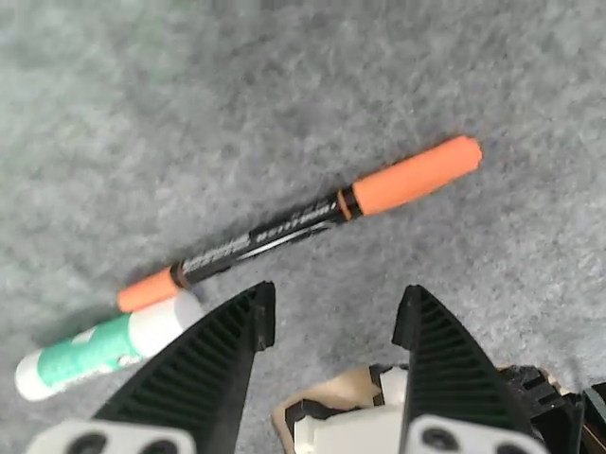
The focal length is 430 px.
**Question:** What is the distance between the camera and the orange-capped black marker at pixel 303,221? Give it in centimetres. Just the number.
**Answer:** 14.8

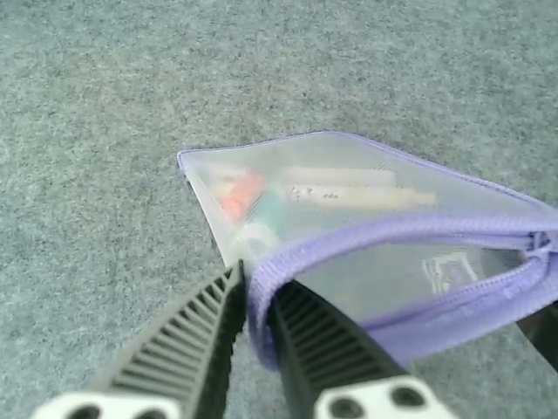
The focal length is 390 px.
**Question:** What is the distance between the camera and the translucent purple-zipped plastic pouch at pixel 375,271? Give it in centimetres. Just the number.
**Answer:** 26.1

